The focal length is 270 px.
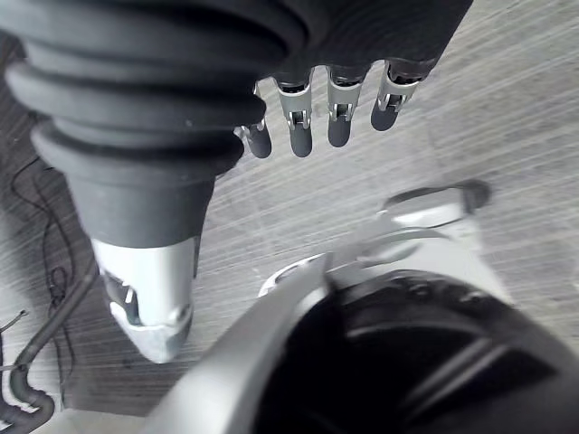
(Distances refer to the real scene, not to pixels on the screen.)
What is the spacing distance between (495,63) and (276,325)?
646mm

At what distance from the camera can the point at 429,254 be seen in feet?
0.74

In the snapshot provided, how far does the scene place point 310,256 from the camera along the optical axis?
0.67m

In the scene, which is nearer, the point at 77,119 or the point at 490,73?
the point at 77,119

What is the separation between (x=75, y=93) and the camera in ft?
0.15

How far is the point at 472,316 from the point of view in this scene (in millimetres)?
102

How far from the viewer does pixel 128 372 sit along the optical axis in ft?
3.31

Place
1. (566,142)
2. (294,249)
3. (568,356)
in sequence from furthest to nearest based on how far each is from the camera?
(294,249), (566,142), (568,356)

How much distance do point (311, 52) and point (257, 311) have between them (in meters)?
0.07

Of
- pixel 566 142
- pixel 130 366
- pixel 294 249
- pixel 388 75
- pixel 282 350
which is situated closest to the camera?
pixel 282 350

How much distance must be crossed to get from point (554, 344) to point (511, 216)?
51.6 cm

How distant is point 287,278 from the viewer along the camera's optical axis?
9.4 cm

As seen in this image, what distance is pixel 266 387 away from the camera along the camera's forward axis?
0.07 m

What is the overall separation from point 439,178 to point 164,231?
0.59 metres

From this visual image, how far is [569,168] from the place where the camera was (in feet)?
1.51

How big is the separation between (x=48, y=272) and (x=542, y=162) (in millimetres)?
1648

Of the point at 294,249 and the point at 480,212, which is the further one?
the point at 294,249

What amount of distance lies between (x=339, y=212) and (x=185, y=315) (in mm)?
545

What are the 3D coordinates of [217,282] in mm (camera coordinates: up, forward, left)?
(-158, 794, 190)

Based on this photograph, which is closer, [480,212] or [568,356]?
[568,356]

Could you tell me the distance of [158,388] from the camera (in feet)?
3.12

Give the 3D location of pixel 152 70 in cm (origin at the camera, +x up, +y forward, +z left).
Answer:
(2.6, 4.5, 2.2)

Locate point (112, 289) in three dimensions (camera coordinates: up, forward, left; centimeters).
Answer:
(-2.2, 9.8, 6.1)
